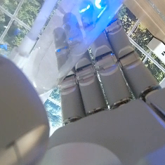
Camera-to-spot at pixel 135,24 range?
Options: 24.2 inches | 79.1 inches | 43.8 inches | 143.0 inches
24.2 inches
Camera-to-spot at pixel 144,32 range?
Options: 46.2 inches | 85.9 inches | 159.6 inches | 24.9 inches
24.9 inches
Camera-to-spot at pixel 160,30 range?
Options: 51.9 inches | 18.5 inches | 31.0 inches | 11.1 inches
18.5 inches
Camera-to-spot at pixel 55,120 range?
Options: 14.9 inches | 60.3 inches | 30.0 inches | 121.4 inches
30.0 inches
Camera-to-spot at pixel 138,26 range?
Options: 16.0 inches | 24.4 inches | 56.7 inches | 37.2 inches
24.4 inches
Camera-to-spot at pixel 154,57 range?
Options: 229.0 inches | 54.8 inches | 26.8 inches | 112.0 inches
26.8 inches
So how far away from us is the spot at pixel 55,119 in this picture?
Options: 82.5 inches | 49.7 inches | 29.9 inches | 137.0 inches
29.9 inches
